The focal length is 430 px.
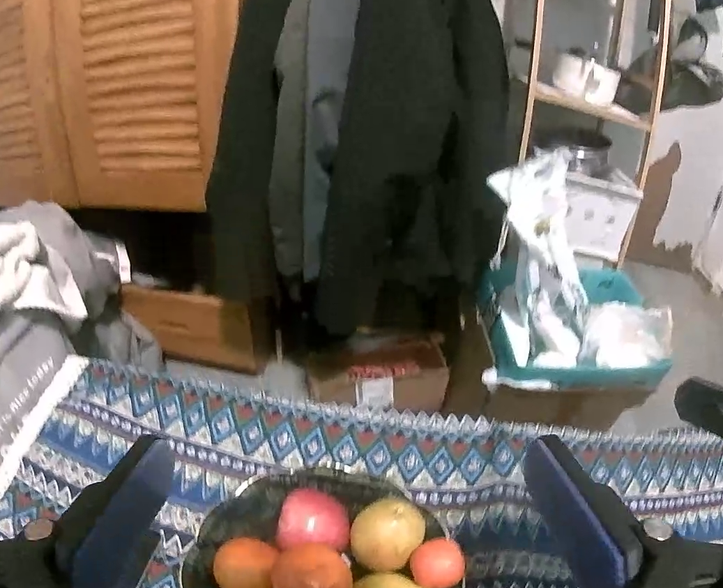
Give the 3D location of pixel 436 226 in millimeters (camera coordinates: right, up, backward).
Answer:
(125, 113, -702)

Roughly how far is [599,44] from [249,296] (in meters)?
1.039

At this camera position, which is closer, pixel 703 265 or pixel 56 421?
pixel 56 421

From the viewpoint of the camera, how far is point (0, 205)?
761 mm

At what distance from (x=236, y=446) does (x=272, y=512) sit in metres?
0.105

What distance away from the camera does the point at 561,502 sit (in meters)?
0.086

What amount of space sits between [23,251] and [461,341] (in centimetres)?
75.9

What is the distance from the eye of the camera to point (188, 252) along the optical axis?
953 mm

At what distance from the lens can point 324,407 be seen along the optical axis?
478 millimetres

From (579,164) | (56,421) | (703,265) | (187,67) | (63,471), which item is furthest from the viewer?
(703,265)

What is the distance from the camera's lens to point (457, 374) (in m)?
0.822

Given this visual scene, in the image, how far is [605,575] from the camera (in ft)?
0.199

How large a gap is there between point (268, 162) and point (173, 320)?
19.23 inches

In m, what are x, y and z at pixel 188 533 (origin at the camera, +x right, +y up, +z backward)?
(-0.174, -0.241, -0.359)

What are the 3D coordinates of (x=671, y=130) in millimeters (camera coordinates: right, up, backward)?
(1266, 682, -1312)

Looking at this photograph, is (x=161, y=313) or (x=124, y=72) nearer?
(x=124, y=72)

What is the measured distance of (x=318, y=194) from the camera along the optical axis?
0.592m

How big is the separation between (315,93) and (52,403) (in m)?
0.527

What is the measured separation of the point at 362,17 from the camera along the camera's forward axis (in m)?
0.484

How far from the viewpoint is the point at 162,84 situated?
0.597 metres

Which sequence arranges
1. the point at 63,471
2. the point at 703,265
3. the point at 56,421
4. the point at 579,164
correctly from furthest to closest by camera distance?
the point at 703,265 → the point at 579,164 → the point at 56,421 → the point at 63,471

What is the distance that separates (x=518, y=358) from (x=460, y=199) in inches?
10.59

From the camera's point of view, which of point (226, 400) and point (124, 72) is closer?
point (226, 400)
